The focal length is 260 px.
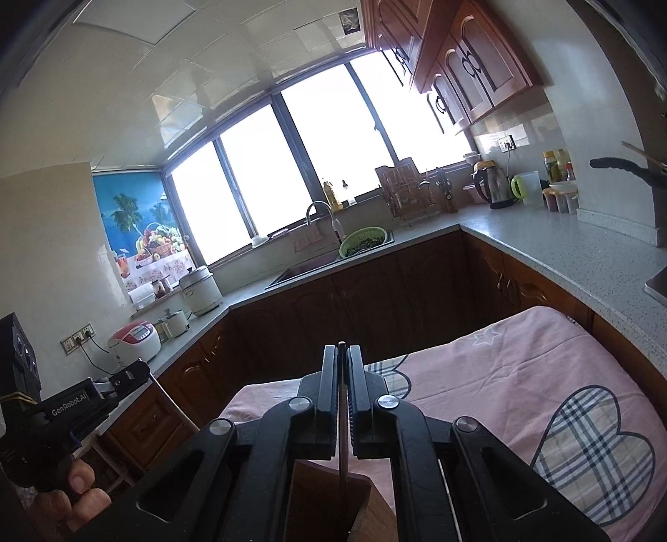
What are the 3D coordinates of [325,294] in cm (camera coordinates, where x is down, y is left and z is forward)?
(4.0, 6.2, 124.2)

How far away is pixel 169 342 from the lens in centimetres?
112.1

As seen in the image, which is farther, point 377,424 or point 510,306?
point 510,306

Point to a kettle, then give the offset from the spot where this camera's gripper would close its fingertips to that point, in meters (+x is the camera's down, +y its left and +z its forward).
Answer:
(492, 188), offset (-0.497, -0.727, 0.860)

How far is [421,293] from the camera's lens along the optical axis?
115.0 centimetres

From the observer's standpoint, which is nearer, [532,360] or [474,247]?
[532,360]

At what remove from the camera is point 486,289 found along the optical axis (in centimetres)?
91.3

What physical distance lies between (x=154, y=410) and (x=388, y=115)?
209.4cm

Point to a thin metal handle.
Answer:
[342,437]

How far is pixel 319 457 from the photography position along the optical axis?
0.065m

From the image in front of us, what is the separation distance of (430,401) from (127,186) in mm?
2246

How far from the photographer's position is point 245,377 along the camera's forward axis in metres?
1.327

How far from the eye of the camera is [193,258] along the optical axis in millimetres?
1927

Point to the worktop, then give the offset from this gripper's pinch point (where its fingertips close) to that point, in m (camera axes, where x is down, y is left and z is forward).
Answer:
(542, 247), offset (-0.131, -0.498, 0.346)

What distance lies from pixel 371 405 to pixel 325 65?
2069 mm

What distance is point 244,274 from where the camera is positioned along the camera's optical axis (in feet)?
5.979

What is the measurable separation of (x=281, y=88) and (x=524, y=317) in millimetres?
2006

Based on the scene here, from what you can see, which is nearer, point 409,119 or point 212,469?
point 212,469

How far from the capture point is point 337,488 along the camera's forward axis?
0.457 ft

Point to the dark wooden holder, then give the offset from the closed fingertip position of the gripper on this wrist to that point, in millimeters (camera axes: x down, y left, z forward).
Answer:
[325,493], offset (115, 10, 14)

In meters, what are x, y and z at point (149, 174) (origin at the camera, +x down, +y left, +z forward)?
(-0.956, 1.616, 1.605)
